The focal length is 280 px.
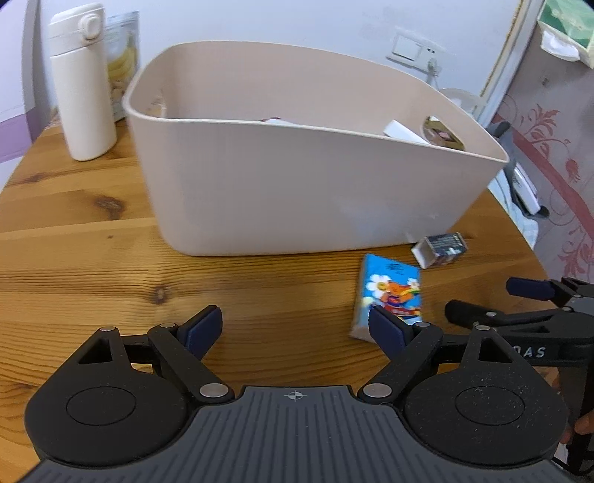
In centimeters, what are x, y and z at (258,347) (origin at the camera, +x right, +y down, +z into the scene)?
(-2.3, 6.6, 16.7)

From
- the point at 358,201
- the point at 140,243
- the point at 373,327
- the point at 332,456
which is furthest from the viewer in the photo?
the point at 140,243

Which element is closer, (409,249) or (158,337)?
(158,337)

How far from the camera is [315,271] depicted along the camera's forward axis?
213 millimetres

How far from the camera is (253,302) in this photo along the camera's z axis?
0.611ft

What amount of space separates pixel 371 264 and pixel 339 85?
0.219 metres

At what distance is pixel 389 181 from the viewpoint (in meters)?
0.153

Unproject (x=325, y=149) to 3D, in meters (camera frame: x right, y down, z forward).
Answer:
(0.014, -0.044, 0.124)

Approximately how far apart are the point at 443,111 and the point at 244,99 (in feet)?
0.742

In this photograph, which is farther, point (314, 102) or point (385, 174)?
point (314, 102)

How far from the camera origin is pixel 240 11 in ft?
1.256

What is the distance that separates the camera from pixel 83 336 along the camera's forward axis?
0.456ft

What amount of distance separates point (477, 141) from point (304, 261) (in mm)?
207

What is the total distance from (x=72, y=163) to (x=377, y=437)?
0.361 metres

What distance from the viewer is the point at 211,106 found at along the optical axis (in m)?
0.271

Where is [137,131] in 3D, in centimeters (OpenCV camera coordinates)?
(-7.4, -5.2, 10.7)

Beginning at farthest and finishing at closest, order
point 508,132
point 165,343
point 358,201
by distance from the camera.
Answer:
point 508,132 > point 358,201 > point 165,343

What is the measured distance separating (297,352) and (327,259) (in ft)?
0.267

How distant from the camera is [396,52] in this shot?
0.510 metres

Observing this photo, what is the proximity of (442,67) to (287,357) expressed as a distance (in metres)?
0.776

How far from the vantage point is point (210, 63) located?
23.3cm

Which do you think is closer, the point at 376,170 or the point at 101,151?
the point at 376,170

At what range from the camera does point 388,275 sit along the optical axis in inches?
7.74
